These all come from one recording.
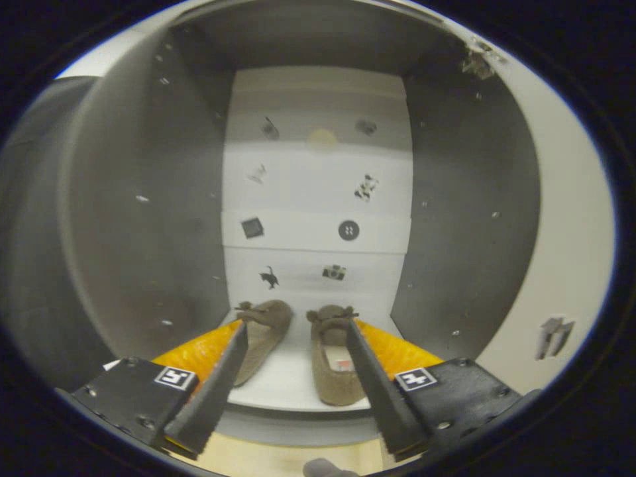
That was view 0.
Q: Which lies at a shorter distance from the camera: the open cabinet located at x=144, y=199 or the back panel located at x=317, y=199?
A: the open cabinet
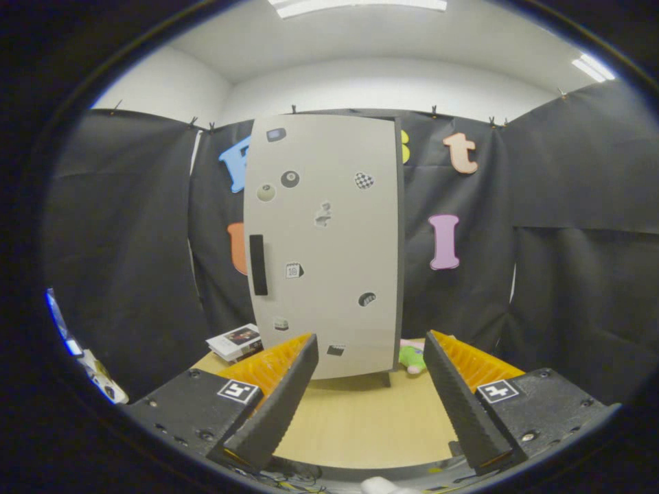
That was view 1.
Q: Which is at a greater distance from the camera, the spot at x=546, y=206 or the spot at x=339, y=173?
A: the spot at x=546, y=206
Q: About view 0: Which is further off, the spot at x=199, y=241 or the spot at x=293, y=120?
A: the spot at x=293, y=120
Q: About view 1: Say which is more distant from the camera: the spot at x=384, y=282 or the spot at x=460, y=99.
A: the spot at x=460, y=99
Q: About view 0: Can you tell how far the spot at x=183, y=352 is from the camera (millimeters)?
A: ~82mm
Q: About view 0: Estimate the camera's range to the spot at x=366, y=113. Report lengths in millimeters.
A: ~343mm
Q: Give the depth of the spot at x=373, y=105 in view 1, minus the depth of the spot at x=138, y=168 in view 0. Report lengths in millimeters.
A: 846mm
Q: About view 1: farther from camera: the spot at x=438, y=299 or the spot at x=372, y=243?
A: the spot at x=438, y=299
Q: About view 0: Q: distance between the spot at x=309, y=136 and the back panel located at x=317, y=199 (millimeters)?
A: ~137mm
